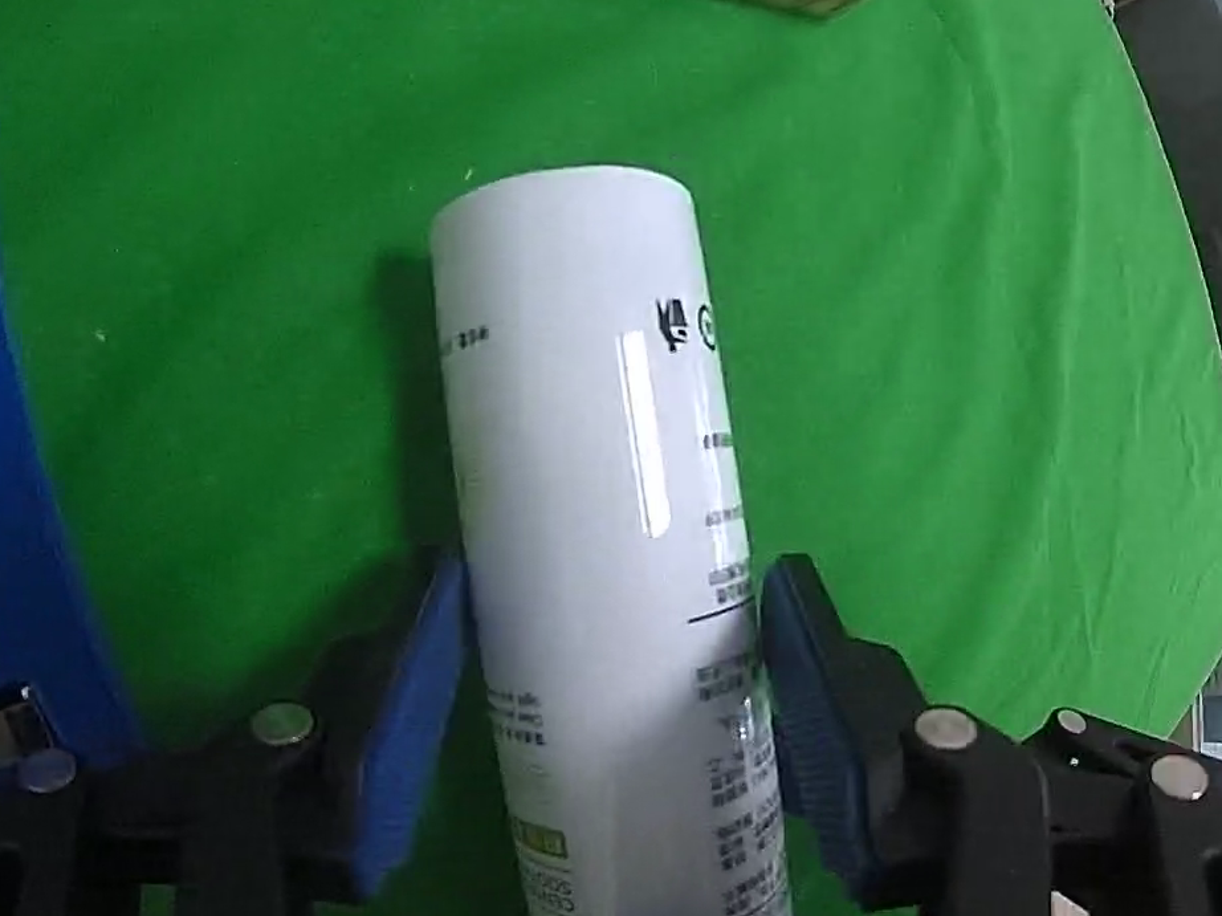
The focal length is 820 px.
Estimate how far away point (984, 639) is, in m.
0.202
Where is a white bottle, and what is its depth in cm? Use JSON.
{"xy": [606, 499], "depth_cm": 10.9}
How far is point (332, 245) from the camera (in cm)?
13.1
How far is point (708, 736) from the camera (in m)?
0.106
